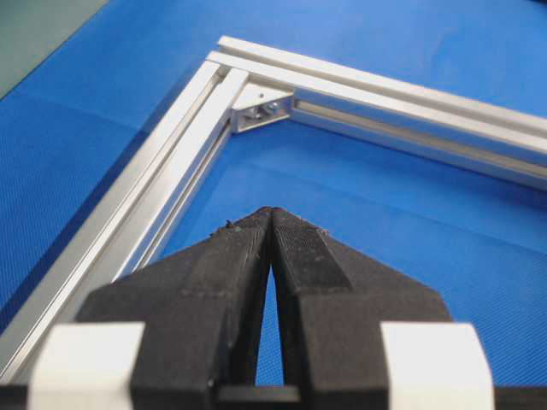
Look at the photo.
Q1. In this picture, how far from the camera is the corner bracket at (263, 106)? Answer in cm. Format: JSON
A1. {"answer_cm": 31.9}

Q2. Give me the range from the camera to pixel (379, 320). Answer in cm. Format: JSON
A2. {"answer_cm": 7.0}

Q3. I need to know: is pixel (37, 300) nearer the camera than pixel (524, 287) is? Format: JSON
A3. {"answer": true}

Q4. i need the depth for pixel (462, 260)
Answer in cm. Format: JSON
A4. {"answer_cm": 27.8}

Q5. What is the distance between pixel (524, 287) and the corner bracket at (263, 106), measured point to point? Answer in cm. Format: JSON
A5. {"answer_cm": 17.0}

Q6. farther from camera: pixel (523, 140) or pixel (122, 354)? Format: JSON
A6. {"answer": "pixel (523, 140)"}

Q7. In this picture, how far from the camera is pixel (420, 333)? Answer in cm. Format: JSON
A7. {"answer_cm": 6.8}

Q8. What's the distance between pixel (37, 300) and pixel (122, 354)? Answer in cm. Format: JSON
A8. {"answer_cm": 16.5}

